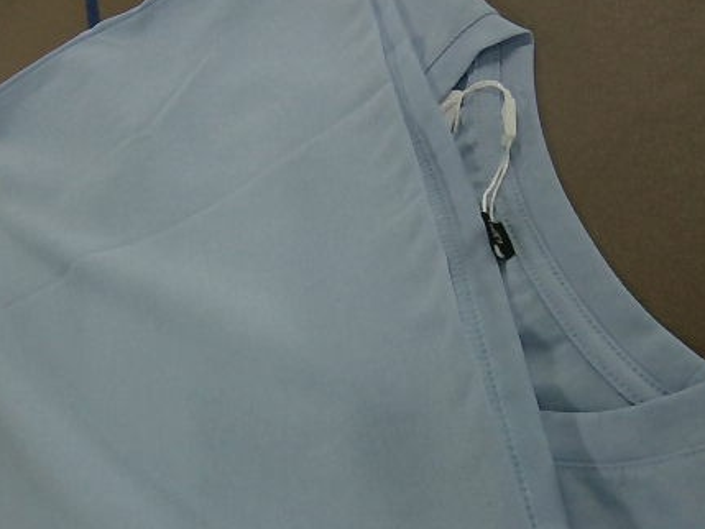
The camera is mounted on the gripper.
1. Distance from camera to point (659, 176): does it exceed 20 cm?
Yes.
